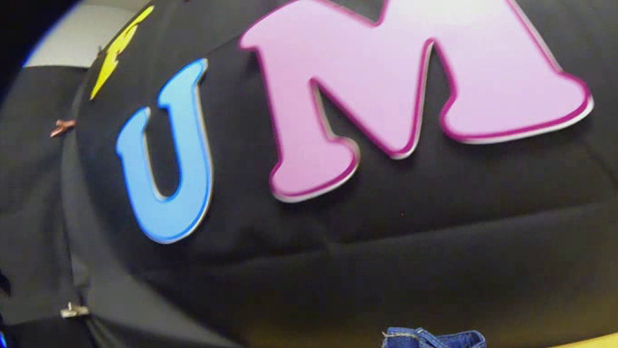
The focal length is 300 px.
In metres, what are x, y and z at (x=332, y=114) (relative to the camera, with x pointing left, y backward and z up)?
(-0.025, -0.348, 0.082)

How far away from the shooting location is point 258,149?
1.333 feet

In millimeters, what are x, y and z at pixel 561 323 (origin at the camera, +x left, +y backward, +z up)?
(-313, -215, -209)

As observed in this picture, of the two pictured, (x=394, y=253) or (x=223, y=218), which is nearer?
(x=394, y=253)

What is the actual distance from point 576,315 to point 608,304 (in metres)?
0.050

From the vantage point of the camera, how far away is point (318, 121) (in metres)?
0.351

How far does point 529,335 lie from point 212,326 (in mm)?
669

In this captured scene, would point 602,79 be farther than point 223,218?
No

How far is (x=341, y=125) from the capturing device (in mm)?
342

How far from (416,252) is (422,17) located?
1.042ft

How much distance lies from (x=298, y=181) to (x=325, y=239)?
92 millimetres

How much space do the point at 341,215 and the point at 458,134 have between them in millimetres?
175

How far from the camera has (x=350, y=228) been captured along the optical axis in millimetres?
348

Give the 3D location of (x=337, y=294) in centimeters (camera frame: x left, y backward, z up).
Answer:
(-3.4, -37.8, -19.1)

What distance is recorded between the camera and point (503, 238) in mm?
253

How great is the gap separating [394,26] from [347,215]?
0.266m

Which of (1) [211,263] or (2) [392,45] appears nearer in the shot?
(2) [392,45]

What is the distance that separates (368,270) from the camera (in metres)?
0.345

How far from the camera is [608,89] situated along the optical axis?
0.173 m

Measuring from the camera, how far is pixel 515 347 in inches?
10.01

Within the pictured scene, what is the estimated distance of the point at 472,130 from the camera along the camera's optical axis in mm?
261
